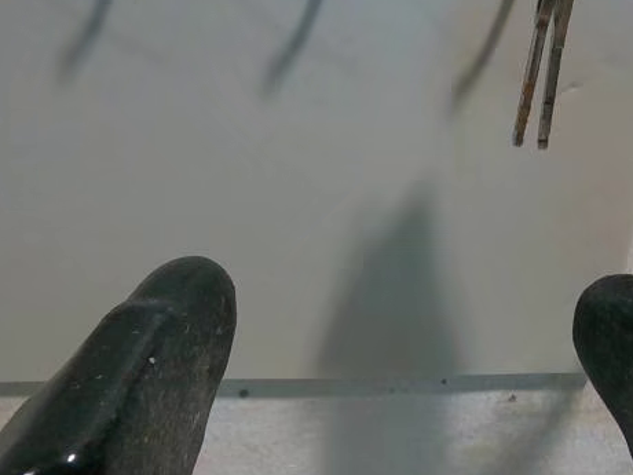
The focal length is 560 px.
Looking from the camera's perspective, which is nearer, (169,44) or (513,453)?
(169,44)

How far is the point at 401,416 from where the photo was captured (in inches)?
9.82

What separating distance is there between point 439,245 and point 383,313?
36 mm

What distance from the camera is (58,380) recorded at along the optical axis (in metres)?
0.07

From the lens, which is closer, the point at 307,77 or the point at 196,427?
the point at 196,427

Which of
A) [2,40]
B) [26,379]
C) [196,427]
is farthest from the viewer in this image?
[26,379]

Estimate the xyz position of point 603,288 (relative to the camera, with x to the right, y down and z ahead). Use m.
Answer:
(0.049, 0.009, 0.091)

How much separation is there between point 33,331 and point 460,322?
0.17m

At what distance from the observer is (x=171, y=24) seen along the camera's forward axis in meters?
0.19

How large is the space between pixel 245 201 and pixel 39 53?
0.262 feet

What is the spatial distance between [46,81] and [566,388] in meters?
0.24

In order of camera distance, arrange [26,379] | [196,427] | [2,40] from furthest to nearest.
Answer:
[26,379], [2,40], [196,427]

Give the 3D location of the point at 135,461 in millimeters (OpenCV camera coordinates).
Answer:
(-20, 25, 64)

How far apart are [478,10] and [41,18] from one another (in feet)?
0.46

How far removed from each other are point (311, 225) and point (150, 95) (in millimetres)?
71

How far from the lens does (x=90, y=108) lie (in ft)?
0.64

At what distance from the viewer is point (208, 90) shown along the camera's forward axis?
194 millimetres

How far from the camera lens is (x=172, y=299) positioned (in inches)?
3.22

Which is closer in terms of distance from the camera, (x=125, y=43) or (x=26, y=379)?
(x=125, y=43)

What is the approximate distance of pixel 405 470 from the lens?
26.0 cm

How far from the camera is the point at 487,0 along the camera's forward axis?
7.42 inches

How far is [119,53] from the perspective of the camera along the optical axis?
189 millimetres

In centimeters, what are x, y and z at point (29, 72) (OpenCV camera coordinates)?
(-9.1, -5.3, 19.0)
